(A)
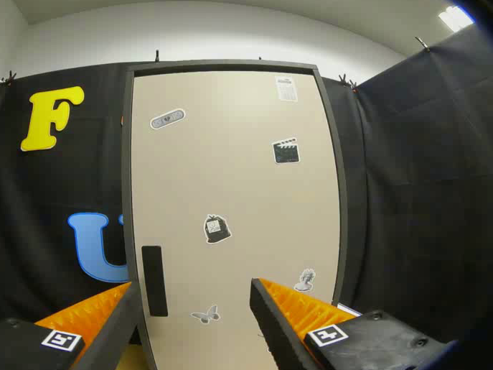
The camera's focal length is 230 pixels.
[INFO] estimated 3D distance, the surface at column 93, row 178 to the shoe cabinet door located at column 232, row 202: 0.593 metres
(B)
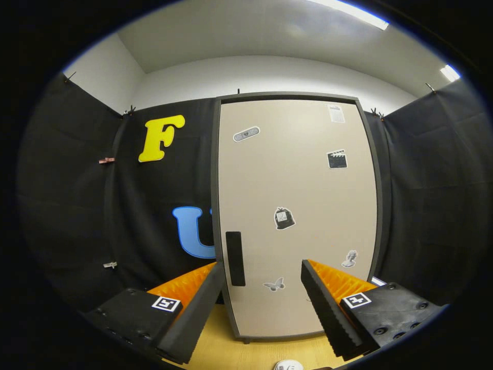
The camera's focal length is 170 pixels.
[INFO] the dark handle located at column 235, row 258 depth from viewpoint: 0.300 metres
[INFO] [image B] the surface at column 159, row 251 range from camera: 0.714 metres
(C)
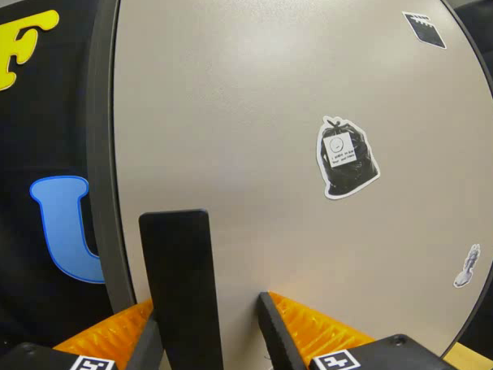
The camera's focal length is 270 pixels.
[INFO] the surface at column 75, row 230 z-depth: 0.493 metres
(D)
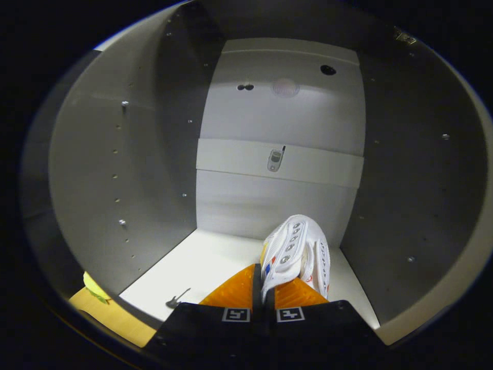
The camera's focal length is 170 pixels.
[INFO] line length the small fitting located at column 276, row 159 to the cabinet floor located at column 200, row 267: 0.262 metres
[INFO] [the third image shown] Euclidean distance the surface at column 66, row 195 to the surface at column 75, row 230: 0.092 metres
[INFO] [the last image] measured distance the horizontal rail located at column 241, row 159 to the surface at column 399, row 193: 0.285 metres
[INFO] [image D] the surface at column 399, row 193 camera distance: 0.150 metres
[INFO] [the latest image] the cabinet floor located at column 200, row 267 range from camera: 0.236 metres
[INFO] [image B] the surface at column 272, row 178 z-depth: 0.314 metres
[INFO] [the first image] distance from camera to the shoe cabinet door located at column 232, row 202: 0.340 metres
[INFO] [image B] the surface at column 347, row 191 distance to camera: 0.285 metres
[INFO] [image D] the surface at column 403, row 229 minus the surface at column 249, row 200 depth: -0.219 metres
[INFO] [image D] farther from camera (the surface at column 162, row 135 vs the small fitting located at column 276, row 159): the small fitting located at column 276, row 159
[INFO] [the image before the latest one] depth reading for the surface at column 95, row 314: 0.497 metres
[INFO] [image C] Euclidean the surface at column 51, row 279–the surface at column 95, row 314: 0.144 metres
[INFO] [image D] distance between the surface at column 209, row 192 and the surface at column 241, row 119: 0.189 metres
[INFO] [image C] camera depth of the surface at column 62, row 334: 0.465 metres
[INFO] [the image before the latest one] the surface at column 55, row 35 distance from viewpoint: 0.450 metres
